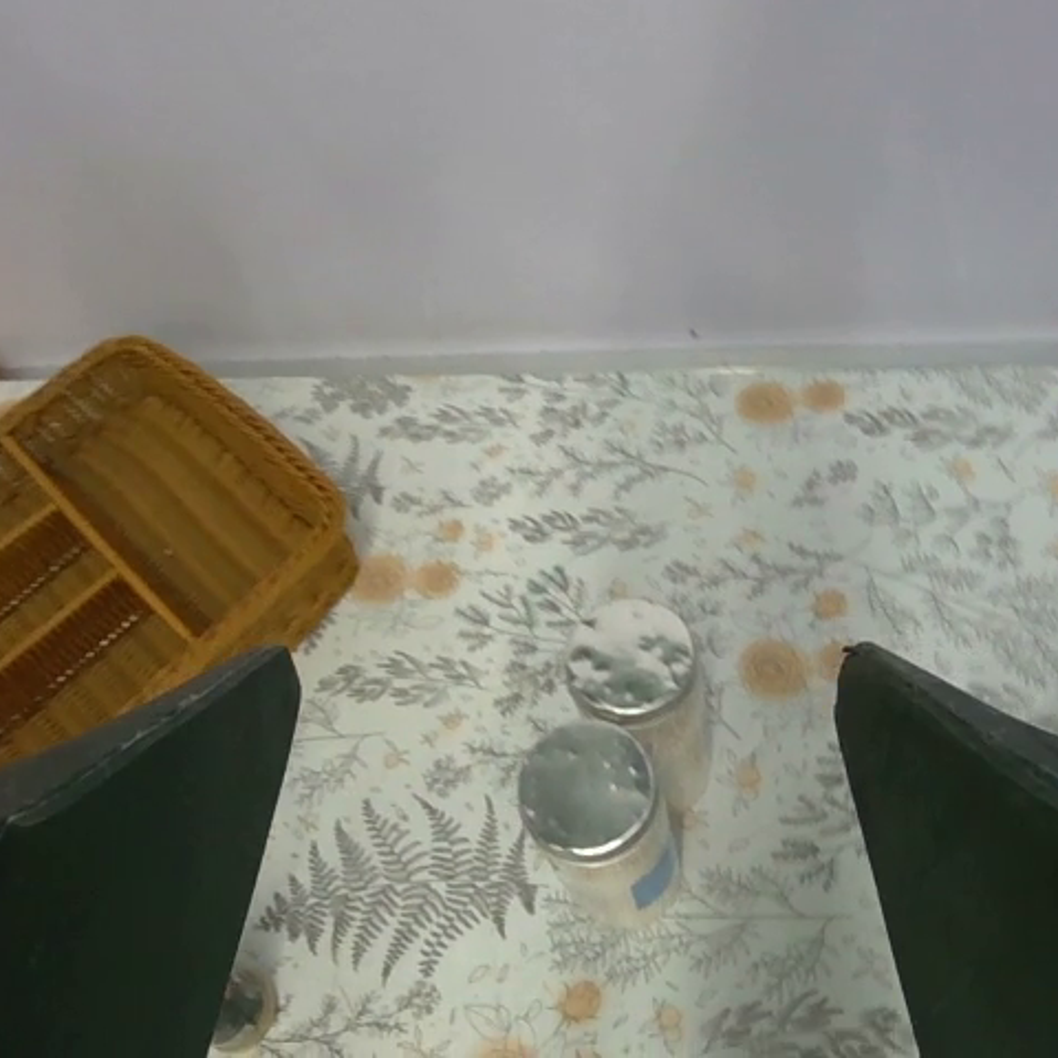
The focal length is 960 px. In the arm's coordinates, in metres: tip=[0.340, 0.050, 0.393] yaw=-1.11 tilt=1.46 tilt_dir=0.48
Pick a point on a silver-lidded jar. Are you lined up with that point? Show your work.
Silver-lidded jar: at (631, 662)
Spot straight below the gripper: (692, 1007)
Gap right in the image ≈ -0.010 m
Gap up in the image ≈ 0.117 m
Image right, in the arm's axes = (cos(yaw), sin(yaw)) = (cos(-1.11), sin(-1.11)) = (0.445, -0.896)
Image up, in the arm's axes = (-sin(yaw), cos(yaw)) = (0.896, 0.445)
Move = gap right × image right + gap up × image up = -0.010 × (0.445, -0.896) + 0.117 × (0.896, 0.445) = (0.100, 0.061) m
Goal = tip + move = (0.340, 0.050) + (0.100, 0.061) = (0.440, 0.111) m
Length of the move = √(0.100² + 0.061²) = 0.117 m
Lined up (within 0.02 m)? 0.117 ≥ 0.02, so no
